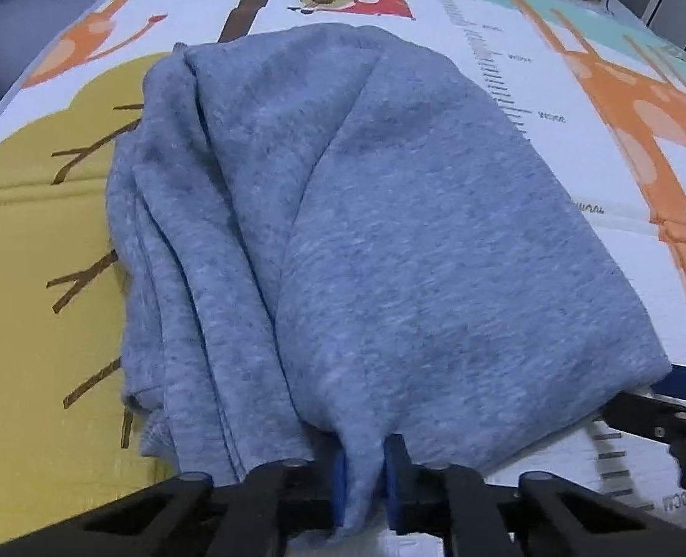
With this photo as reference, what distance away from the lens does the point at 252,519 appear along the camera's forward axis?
0.070 metres

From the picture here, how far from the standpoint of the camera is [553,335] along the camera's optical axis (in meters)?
0.192

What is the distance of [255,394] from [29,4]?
1.858 metres

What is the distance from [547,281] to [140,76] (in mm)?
363

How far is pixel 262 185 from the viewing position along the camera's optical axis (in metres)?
0.206

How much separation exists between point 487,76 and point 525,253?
10.56 inches

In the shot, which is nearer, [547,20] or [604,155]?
[604,155]

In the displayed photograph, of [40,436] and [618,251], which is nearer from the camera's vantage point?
[40,436]

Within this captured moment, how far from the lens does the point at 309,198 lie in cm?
21.0

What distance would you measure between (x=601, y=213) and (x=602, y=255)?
0.109 meters

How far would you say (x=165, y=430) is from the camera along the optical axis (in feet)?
0.543

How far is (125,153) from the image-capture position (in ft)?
0.830

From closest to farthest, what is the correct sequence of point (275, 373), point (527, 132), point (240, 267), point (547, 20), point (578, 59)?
point (275, 373)
point (240, 267)
point (527, 132)
point (578, 59)
point (547, 20)

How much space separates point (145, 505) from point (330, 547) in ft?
0.407

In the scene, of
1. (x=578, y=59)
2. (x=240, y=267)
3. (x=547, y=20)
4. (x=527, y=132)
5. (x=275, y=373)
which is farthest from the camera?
(x=547, y=20)

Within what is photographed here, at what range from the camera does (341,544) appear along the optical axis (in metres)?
0.173

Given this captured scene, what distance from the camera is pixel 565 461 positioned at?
20.3cm

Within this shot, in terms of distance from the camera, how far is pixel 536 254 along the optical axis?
0.218 meters

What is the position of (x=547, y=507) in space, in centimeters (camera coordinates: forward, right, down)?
(7.1, 3.7, 4.1)

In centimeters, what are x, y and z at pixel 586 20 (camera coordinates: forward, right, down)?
(62.9, 40.7, -45.7)

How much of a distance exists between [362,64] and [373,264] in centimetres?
13.7

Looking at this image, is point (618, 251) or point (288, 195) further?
point (618, 251)

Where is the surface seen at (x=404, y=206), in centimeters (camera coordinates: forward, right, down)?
(22.0, 2.9, -3.5)
